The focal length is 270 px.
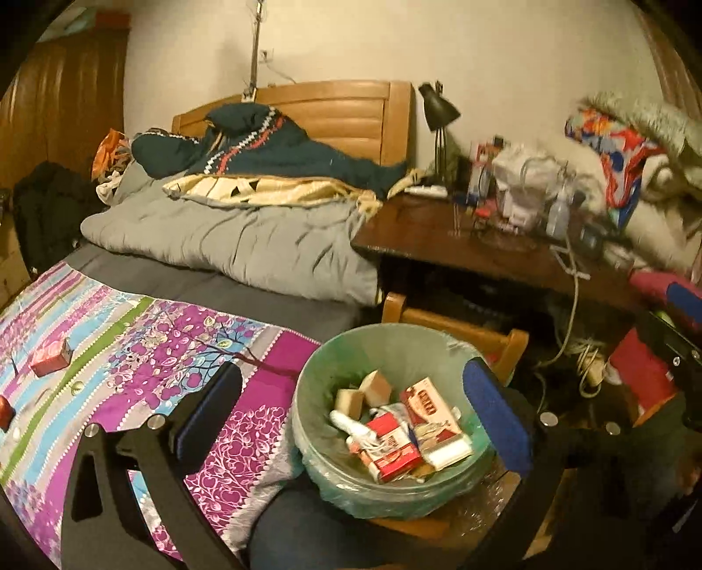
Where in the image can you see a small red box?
(51,358)

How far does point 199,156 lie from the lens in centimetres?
101.5

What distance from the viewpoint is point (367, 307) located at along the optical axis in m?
0.540

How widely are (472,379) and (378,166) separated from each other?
3.140ft

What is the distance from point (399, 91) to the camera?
911 mm

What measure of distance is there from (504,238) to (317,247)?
1.481 ft

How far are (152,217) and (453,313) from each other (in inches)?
38.29

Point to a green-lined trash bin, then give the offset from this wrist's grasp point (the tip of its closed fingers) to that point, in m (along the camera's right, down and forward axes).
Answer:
(397, 342), offset (0.066, 0.045, 0.266)

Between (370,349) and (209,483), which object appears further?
(370,349)

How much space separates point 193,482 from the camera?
8.20 inches

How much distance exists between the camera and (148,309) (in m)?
0.479

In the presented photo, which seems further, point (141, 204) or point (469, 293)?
point (141, 204)

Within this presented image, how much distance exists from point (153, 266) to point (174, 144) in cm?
85.4

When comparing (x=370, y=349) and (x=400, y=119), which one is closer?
(x=370, y=349)

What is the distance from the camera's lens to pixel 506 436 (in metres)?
0.070

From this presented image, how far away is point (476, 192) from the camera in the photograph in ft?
2.716

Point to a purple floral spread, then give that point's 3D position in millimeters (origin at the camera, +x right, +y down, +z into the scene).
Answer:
[154, 364], at (-342, 128, 355)

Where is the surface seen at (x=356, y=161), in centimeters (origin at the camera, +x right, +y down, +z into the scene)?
(0.8, -44.0, 85.3)

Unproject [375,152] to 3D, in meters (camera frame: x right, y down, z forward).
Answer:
(0.093, -0.588, 1.046)

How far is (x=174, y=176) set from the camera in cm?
96.4
